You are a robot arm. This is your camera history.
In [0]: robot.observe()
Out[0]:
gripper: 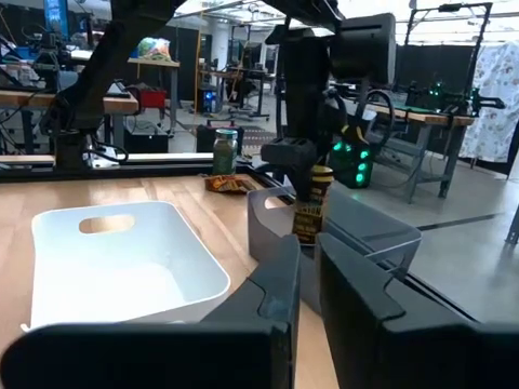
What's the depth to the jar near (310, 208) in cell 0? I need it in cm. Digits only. 49.1
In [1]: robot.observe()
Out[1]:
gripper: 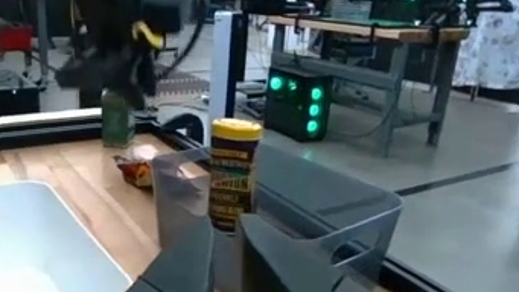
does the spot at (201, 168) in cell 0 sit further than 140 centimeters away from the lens no
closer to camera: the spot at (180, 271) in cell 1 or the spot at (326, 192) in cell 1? spot at (180, 271) in cell 1
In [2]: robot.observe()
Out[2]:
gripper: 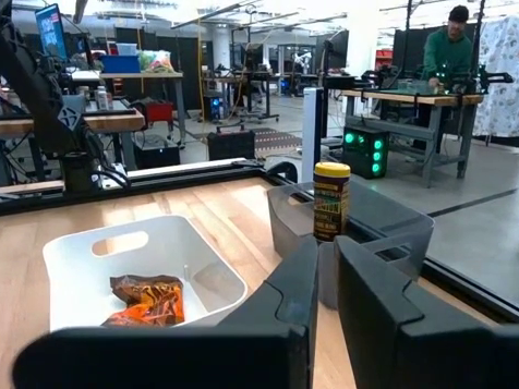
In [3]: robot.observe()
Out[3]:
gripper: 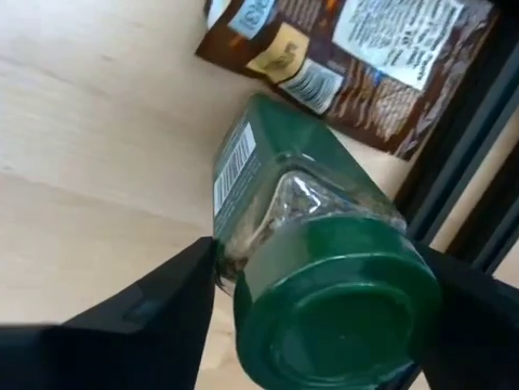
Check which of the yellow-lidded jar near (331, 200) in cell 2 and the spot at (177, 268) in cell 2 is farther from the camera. yellow-lidded jar near (331, 200) in cell 2
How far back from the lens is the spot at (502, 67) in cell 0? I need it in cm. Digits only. 408.7
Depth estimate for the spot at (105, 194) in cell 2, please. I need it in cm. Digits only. 75.0
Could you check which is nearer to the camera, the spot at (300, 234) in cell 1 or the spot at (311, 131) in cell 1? spot at (300, 234) in cell 1
